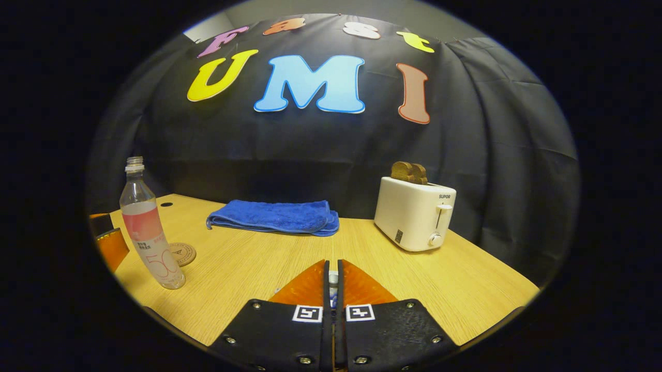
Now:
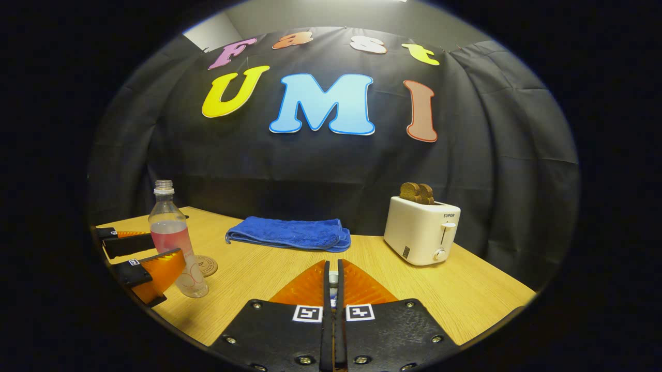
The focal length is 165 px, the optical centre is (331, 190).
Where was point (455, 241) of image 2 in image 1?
[450, 226]
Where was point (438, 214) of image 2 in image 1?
[433, 194]
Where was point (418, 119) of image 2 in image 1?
[410, 100]
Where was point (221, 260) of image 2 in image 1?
[200, 247]
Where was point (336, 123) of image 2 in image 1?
[325, 101]
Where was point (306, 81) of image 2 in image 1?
[294, 61]
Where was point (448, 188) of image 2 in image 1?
[440, 172]
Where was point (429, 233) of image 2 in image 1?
[423, 215]
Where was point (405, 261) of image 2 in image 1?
[398, 247]
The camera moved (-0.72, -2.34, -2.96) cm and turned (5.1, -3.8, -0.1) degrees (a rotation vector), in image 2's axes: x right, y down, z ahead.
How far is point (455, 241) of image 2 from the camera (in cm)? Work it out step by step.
Same point in image 1: (450, 226)
Lens distortion: too large to triangulate
Depth by eye ≈ 49.8 cm
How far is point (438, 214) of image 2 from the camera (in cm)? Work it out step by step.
Same point in image 1: (433, 194)
Lens distortion: too large to triangulate
Depth by eye ≈ 29.2 cm
